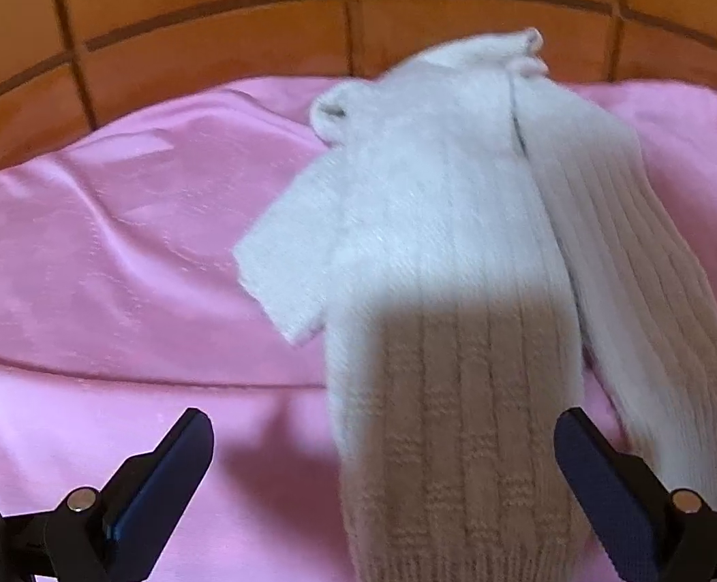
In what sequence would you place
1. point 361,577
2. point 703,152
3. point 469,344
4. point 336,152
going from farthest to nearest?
point 703,152 → point 336,152 → point 469,344 → point 361,577

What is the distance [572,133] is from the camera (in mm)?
328

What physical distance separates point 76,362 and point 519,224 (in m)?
0.279

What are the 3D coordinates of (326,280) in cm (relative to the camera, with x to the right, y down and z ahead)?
(-1.6, -0.5, 21.1)

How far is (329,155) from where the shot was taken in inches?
11.18

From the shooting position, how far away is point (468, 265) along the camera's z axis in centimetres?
19.0

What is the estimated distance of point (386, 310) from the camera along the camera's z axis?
185 millimetres

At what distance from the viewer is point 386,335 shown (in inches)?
7.10

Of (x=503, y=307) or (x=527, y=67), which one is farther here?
(x=527, y=67)

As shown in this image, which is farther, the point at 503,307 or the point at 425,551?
the point at 503,307

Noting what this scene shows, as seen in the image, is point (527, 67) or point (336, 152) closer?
point (336, 152)

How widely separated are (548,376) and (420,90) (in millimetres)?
250

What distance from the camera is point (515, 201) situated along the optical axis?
0.214m

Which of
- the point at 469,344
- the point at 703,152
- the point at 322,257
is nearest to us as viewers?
the point at 469,344

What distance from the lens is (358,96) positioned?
0.319m

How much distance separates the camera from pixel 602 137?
33.0cm

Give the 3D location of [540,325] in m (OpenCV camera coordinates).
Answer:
(0.081, 0.015, 0.174)

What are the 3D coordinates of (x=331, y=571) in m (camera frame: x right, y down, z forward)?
(-0.011, 0.110, 0.137)

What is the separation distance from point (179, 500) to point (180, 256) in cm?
23.1

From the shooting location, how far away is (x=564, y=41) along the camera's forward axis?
18.76 inches

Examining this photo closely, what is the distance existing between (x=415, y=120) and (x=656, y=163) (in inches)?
11.28

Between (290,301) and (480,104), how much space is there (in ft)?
0.739

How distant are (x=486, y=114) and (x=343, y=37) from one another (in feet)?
0.971
